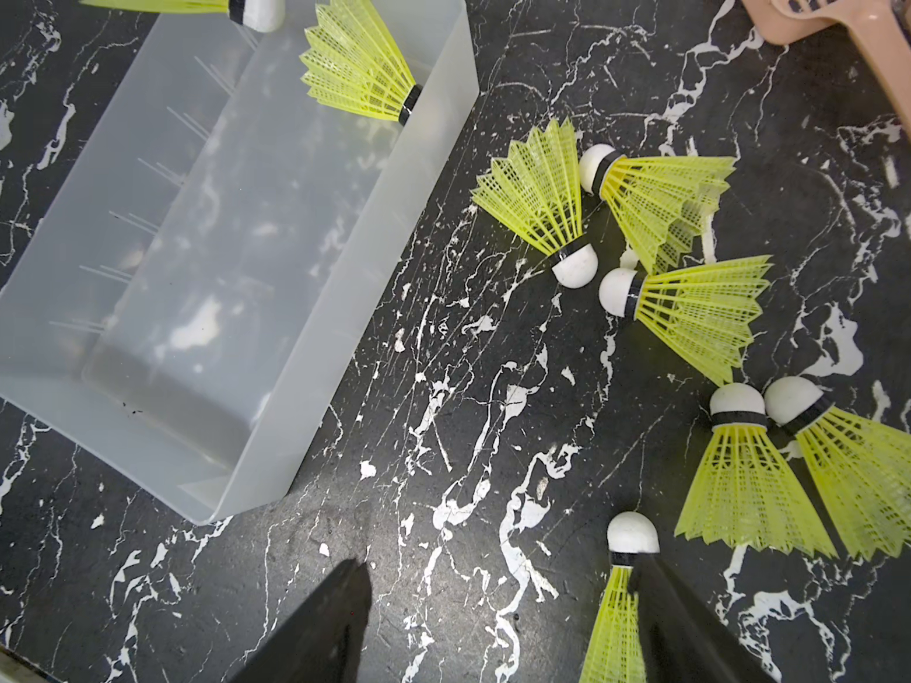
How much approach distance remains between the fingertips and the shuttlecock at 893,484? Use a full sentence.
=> In the gripper's forward direction, the gap from the tips to the shuttlecock at 893,484 measures 7.0 centimetres.
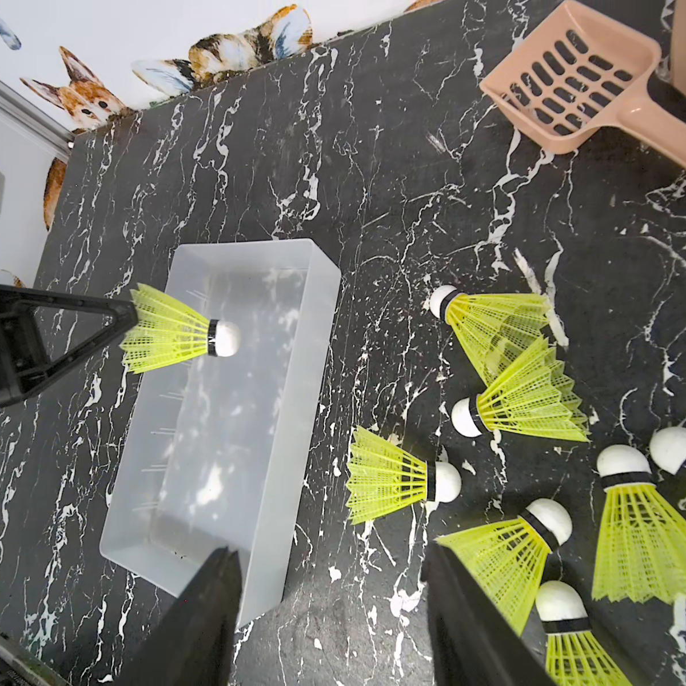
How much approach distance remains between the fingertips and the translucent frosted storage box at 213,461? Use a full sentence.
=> In the gripper's forward direction, the gap from the tips to the translucent frosted storage box at 213,461 measures 23.8 centimetres.
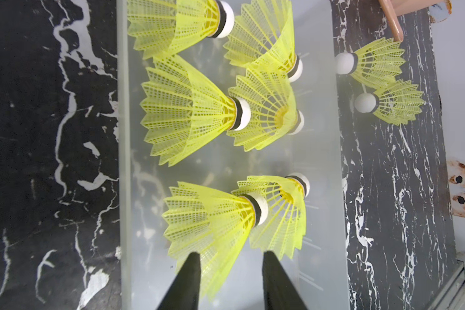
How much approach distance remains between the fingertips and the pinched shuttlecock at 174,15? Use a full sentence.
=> In the gripper's forward direction, the gap from the tips to the pinched shuttlecock at 174,15 measures 7.5 centimetres.
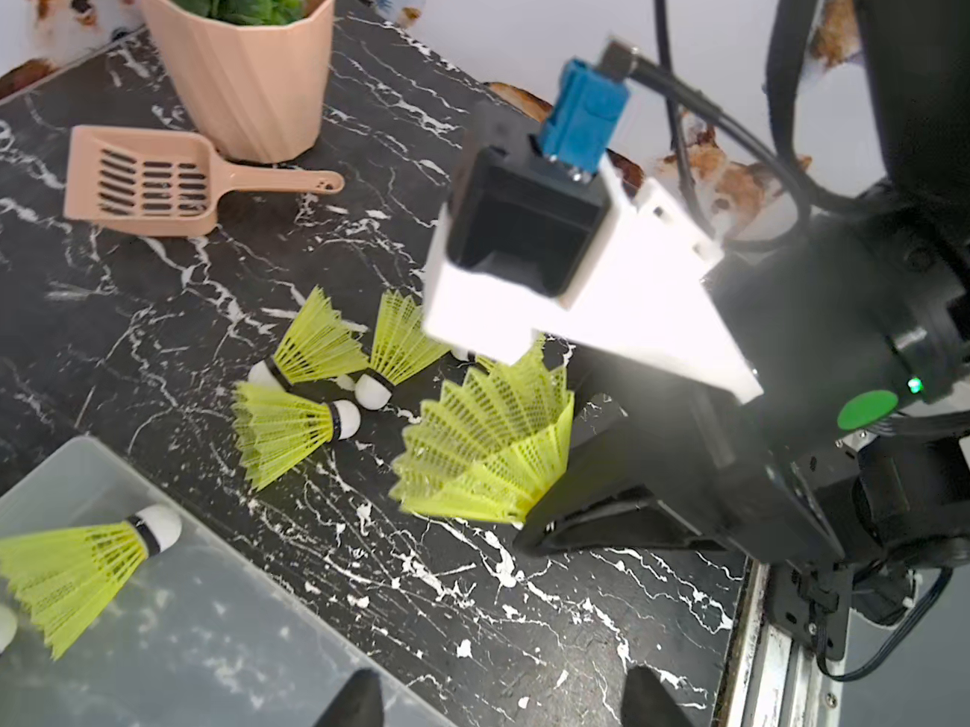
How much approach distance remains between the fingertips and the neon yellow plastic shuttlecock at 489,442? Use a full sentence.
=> In the gripper's forward direction, the gap from the tips to the neon yellow plastic shuttlecock at 489,442 measures 9.4 centimetres.
